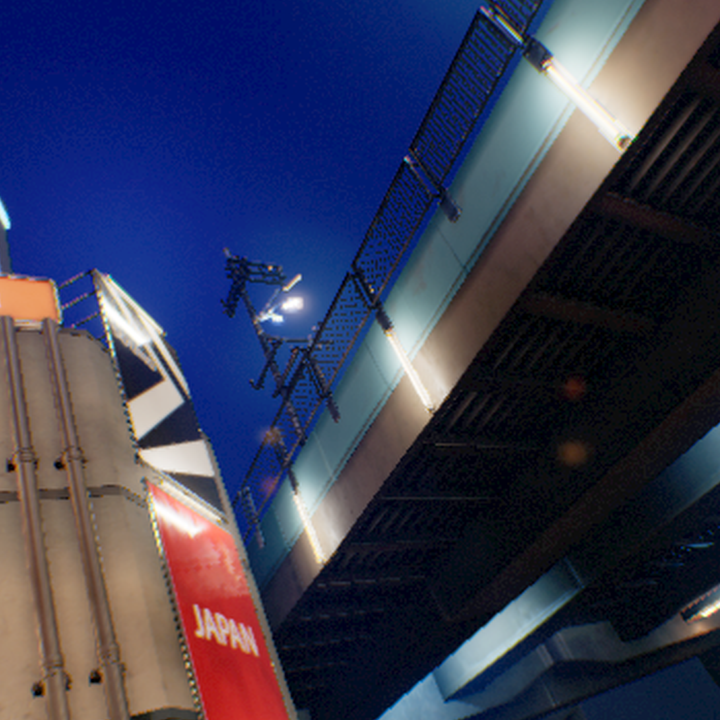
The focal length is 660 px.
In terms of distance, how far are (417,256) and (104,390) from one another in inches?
222

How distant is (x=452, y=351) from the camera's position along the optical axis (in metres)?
11.0

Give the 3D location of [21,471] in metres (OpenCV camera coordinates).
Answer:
(-3.99, 1.38, 8.01)

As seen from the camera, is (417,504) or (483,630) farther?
(483,630)

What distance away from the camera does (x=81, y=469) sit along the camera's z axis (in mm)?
8318

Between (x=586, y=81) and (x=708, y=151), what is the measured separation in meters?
1.99

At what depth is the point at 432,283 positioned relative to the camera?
11541mm

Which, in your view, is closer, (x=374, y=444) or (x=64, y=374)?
(x=64, y=374)

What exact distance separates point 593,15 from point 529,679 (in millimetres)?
24922

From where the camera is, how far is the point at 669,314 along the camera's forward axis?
37.5ft

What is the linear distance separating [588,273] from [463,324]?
2104 millimetres

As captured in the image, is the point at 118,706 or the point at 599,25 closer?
the point at 118,706

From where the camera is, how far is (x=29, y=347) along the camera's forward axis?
32.5 ft

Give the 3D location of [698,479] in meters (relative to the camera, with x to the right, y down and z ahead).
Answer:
(8.69, 3.11, 16.10)

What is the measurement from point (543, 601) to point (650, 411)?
35.7ft

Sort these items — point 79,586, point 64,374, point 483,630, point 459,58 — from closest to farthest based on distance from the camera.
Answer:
1. point 79,586
2. point 64,374
3. point 459,58
4. point 483,630

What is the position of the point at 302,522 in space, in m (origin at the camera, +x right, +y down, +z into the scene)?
(-1.31, 3.89, 15.16)

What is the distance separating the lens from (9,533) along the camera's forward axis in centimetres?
773

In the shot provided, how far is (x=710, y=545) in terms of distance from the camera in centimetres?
2650

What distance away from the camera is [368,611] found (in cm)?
1706

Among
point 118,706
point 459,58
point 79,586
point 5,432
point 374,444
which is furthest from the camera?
point 374,444

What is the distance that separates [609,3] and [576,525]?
32.1ft

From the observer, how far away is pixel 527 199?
9841 millimetres
